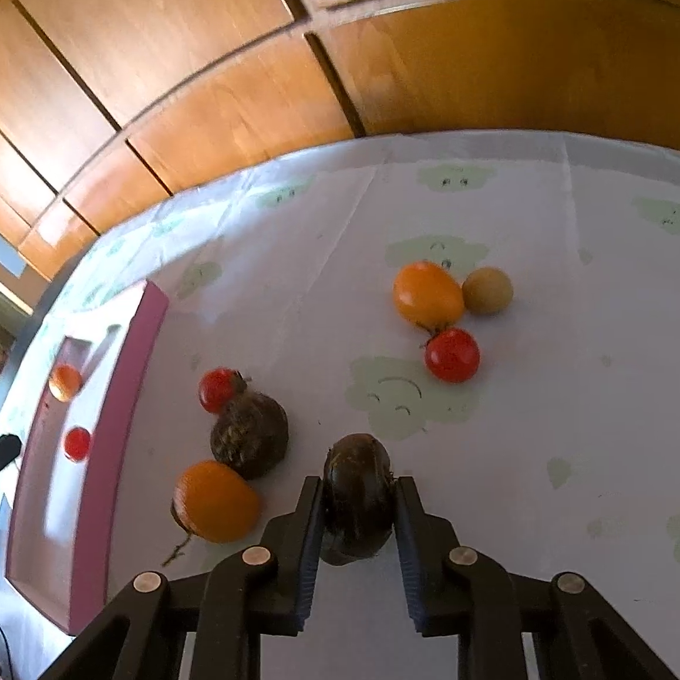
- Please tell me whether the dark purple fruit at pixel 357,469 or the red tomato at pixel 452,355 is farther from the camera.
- Of the two, the dark purple fruit at pixel 357,469 and the red tomato at pixel 452,355, the farther is the red tomato.
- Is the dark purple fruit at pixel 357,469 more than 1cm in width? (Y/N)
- Y
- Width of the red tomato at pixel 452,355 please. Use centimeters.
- The real width of the red tomato at pixel 452,355 is roughly 2.5cm.
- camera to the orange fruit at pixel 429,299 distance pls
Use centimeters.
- The orange fruit at pixel 429,299 lies at roughly 16.8cm from the camera.
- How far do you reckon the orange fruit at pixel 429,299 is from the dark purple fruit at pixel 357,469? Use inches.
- Going straight from the orange fruit at pixel 429,299 to the dark purple fruit at pixel 357,469 covers 3.9in.
